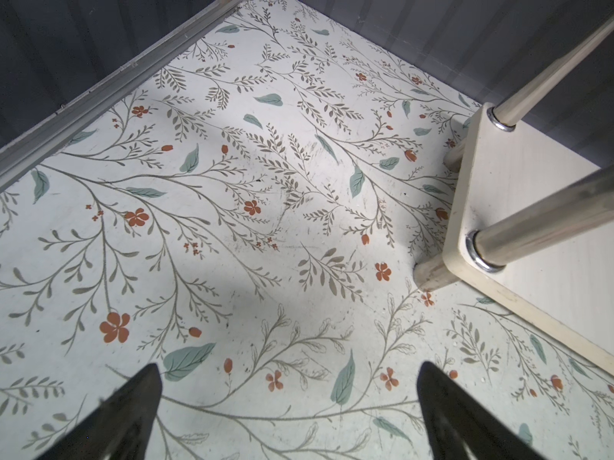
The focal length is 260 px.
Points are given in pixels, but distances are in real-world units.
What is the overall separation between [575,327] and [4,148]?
489mm

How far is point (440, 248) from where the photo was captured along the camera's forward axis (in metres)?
0.268

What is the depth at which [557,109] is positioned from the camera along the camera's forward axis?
1.377 feet

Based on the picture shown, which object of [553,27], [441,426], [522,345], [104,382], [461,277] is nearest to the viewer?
[441,426]

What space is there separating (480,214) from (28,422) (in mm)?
311

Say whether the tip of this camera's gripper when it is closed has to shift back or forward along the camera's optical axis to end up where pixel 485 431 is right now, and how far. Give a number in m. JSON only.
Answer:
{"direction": "back", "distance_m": 0.026}

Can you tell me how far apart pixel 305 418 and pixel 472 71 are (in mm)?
500

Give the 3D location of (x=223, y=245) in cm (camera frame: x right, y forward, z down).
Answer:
(-6.8, 20.3, 1.2)

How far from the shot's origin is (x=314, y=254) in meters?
0.224

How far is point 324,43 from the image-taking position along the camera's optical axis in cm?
36.4

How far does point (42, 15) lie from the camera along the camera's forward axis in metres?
0.214

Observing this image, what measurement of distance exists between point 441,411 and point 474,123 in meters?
0.273

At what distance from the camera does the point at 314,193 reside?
251 mm

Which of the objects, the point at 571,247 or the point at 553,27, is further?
the point at 553,27

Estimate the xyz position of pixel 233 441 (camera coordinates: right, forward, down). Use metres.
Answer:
(-0.046, 0.155, 0.121)

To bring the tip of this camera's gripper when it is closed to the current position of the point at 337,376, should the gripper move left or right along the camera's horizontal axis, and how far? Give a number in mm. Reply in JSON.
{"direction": "right", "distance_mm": 29}

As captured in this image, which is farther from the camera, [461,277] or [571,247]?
[571,247]

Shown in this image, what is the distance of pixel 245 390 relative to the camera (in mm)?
168

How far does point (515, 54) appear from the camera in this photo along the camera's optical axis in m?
0.389

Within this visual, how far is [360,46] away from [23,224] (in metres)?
0.429

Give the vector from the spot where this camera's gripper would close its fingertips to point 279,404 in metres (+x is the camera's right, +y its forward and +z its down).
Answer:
(-0.011, 0.076, 0.057)

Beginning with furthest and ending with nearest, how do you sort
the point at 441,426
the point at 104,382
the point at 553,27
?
the point at 553,27, the point at 104,382, the point at 441,426

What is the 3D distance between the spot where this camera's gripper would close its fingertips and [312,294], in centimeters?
11.5

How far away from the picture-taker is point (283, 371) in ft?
0.588

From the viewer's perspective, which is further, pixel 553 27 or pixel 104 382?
pixel 553 27

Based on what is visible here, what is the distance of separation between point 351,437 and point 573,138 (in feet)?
1.767

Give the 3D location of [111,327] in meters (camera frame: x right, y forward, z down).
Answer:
(-0.127, 0.159, 0.059)
